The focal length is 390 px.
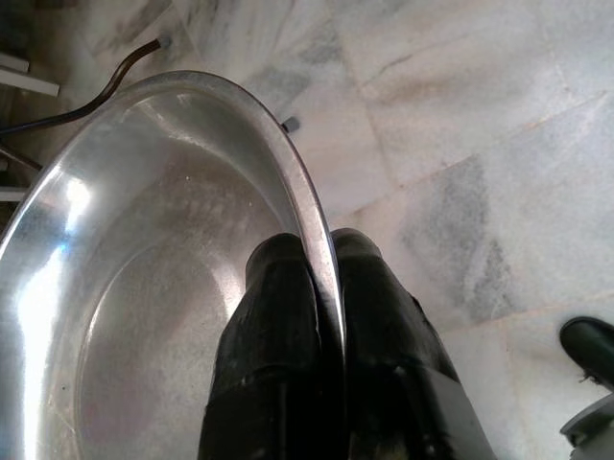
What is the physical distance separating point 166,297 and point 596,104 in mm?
630

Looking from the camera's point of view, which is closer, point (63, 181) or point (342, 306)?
point (342, 306)

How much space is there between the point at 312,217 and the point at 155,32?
120.4cm

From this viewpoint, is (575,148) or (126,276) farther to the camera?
(575,148)

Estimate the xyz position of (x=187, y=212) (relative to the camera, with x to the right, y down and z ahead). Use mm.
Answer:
(-46, -5, 152)

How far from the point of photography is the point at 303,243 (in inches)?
3.03

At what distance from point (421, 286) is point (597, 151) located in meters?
0.324

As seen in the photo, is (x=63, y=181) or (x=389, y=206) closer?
(x=63, y=181)

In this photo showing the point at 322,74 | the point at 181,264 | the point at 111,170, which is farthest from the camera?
the point at 322,74

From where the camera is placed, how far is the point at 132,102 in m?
0.144

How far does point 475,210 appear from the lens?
24.36 inches

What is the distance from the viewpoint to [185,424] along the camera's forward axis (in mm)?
124

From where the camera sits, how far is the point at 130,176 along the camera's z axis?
0.169 m

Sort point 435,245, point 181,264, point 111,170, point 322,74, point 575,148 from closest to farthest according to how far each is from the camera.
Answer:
point 181,264, point 111,170, point 575,148, point 435,245, point 322,74

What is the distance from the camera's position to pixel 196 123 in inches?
5.40

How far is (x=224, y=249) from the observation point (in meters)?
0.135

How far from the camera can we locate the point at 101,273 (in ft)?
0.575

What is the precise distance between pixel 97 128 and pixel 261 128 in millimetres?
98

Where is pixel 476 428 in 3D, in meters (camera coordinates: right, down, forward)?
(0.025, 0.030, 0.056)

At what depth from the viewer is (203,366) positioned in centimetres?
12.6

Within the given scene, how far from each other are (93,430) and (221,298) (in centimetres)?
8.3

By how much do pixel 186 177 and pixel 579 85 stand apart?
61.3cm

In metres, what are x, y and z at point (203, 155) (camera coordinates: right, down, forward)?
(-0.037, -0.026, 0.145)
